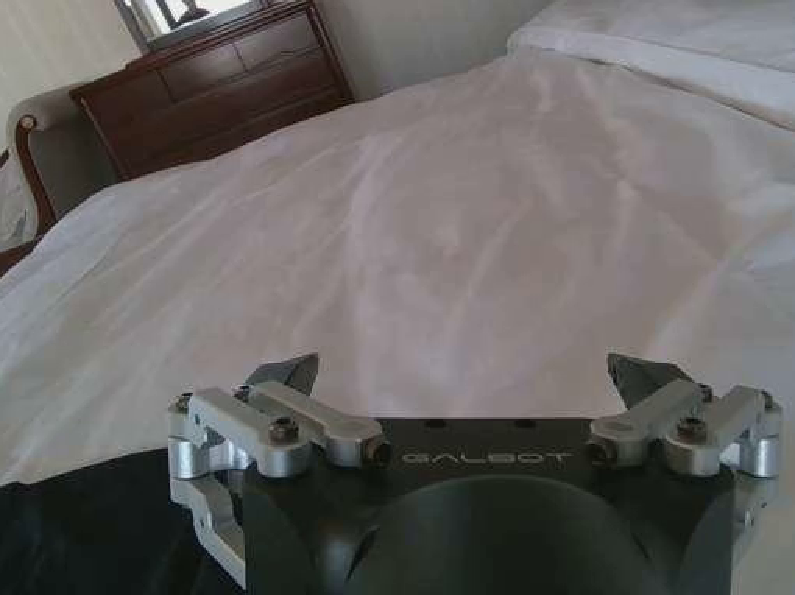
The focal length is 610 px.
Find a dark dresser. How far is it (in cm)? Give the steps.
Position in the image: (215, 81)
Edges: (100, 136), (330, 46)
Size in the image = √((330 - 100)² + (136 - 46)²) = 247 px
Physical size ≈ 112.5 cm
Depth = focal length × physical size / size in the image = 610 × 112.5 / 247 = 277.8 cm
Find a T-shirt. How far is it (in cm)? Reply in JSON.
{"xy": [69, 533], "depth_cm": 36.1}
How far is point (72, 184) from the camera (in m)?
2.77
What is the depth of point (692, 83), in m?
0.66
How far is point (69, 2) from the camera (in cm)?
296.6
